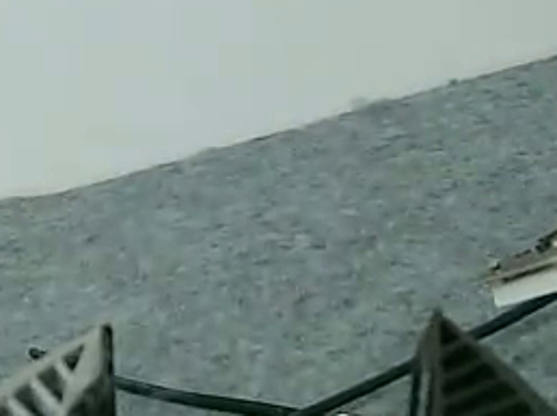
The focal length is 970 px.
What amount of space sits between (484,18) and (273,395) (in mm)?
235

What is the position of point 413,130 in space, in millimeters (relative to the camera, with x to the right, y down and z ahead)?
(61, -35, 447)

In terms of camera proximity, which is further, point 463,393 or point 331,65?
point 331,65

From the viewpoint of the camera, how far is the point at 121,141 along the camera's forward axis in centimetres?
47.0

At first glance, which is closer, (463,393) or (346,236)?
(463,393)

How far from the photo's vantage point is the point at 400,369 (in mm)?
312

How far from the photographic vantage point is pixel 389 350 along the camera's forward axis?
1.073 ft

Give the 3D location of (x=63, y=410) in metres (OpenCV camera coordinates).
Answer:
(-0.023, 0.022, 0.106)

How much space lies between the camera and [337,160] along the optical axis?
44.0 centimetres

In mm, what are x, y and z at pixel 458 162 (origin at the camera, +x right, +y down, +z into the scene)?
(76, -19, 415)

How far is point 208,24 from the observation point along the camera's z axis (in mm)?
450

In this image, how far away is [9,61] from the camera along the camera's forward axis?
44.4 centimetres

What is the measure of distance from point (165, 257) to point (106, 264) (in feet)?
0.088

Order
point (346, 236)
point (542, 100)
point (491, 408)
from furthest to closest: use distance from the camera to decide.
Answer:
1. point (542, 100)
2. point (346, 236)
3. point (491, 408)

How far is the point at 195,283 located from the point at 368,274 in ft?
0.227

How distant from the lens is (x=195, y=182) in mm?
453

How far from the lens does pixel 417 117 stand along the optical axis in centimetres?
45.5

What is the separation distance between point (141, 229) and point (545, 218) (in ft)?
0.558

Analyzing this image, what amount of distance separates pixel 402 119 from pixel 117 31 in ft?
0.455

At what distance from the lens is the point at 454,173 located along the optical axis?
408 millimetres

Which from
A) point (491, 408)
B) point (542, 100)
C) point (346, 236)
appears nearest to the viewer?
point (491, 408)

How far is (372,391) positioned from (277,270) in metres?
0.083
